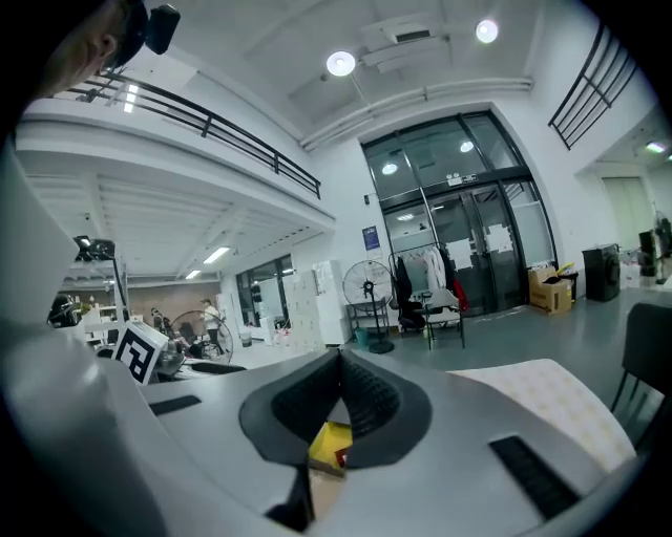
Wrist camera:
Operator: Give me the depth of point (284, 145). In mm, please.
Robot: Approximately 2980mm
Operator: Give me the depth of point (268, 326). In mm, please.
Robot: Approximately 4479mm
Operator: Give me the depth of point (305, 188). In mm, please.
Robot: Approximately 3276mm
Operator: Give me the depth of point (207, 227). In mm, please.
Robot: Approximately 2551mm
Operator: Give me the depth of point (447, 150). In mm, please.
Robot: Approximately 2789mm
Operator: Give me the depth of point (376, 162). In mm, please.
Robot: Approximately 3537mm
